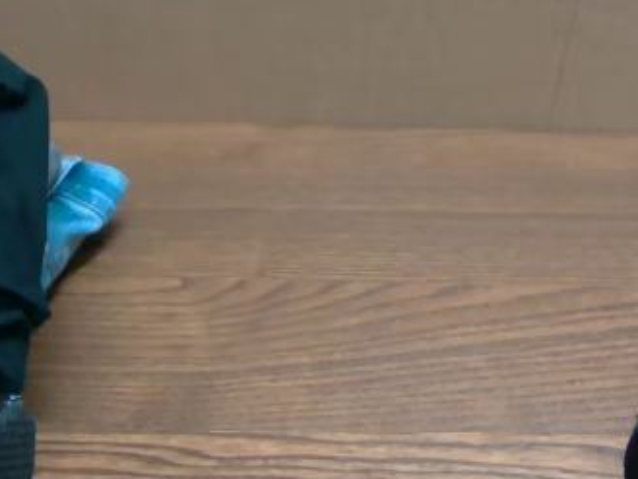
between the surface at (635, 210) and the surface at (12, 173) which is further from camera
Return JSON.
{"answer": "surface at (635, 210)"}

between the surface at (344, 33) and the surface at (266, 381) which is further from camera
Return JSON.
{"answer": "surface at (344, 33)"}

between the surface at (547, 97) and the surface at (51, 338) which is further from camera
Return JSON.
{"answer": "surface at (547, 97)"}

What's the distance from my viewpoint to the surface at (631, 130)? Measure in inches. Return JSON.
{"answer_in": 24.3}

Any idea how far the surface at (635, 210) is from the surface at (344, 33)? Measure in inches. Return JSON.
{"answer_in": 11.4}

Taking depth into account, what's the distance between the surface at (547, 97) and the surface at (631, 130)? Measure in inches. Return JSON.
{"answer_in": 3.8}

